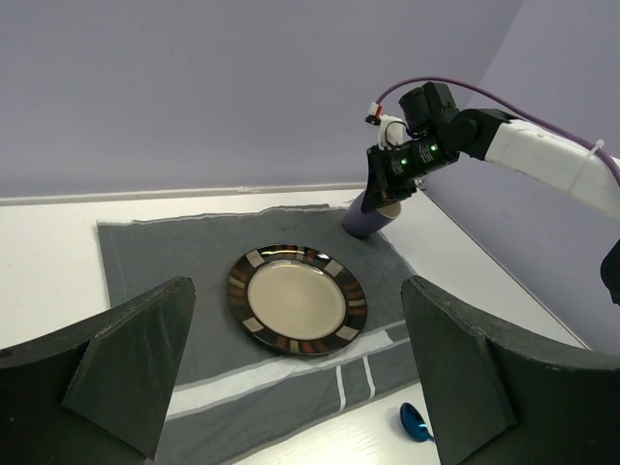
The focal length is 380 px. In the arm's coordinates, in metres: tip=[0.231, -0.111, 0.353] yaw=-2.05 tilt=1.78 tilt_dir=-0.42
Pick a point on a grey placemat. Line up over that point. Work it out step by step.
Grey placemat: at (242, 396)
Where the gripper would land: below the picture
Error right in the picture ≈ 0.011 m
Error up in the picture ≈ 0.133 m
Picture right, in the arm's axes = (cos(yaw), sin(yaw)) = (cos(-2.05), sin(-2.05)) = (-0.461, -0.887)
Picture up, in the arm's axes = (-sin(yaw), cos(yaw)) = (0.887, -0.461)
Move = error right · picture right + error up · picture up = 0.011 · (-0.461, -0.887) + 0.133 · (0.887, -0.461) = (0.113, -0.071) m
New position = tip + move = (0.231, -0.111) + (0.113, -0.071) = (0.344, -0.182) m
Length of the move = √(0.113² + (-0.071)²) = 0.133 m
Lined up before the move (within 0.02 m)? 0.133 ≥ 0.02, so no
